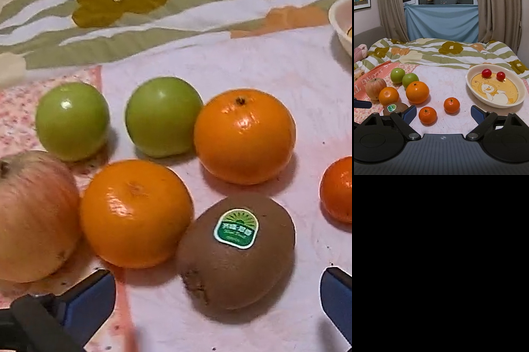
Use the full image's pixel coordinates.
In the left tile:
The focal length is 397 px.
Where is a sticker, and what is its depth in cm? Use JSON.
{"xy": [237, 229], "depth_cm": 17.3}
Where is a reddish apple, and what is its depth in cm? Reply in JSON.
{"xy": [19, 216], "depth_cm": 16.8}
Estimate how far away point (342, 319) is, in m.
0.122
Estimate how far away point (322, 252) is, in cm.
20.7
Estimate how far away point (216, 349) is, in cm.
17.4
